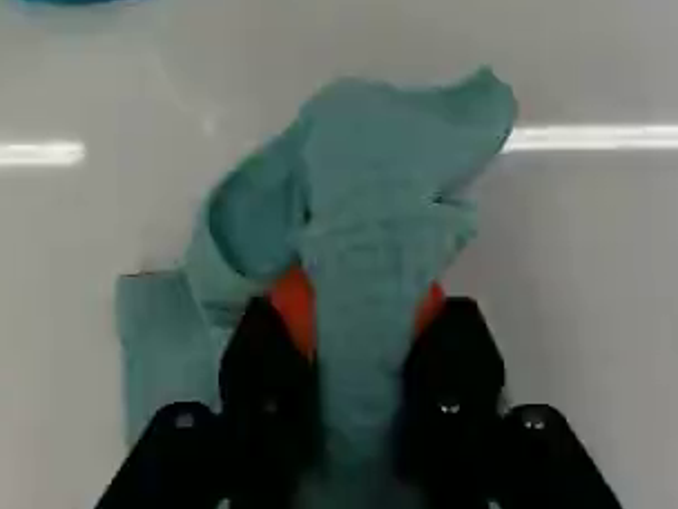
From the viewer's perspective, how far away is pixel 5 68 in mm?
233

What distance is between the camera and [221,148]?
22.8 centimetres

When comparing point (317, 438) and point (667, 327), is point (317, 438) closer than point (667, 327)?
Yes

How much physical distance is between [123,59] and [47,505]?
7.05 inches

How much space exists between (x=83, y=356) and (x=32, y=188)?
73mm

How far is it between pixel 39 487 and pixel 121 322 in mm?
62

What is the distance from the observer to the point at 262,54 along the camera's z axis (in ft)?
0.77

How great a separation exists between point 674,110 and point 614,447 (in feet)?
0.48

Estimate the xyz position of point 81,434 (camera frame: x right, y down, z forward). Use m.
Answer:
(-0.094, 0.064, 0.206)

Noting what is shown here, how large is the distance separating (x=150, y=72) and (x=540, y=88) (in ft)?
0.58

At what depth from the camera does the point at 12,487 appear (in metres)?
0.20

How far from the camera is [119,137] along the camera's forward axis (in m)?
0.23

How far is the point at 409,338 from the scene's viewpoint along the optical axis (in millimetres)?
132

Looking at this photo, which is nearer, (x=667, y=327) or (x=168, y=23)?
(x=667, y=327)

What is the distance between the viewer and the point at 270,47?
0.24 metres

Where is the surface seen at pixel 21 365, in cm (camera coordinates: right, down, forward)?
(-12.0, 4.1, 21.1)

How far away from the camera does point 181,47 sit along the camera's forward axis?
9.27 inches

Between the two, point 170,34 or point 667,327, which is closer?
point 667,327

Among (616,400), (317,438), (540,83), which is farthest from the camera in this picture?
(540,83)

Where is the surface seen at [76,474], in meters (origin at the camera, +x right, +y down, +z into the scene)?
(-0.094, 0.078, 0.204)

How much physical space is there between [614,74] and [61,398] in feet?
0.88

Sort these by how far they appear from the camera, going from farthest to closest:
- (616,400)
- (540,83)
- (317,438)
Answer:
(540,83) > (616,400) > (317,438)

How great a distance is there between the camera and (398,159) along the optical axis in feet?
0.48
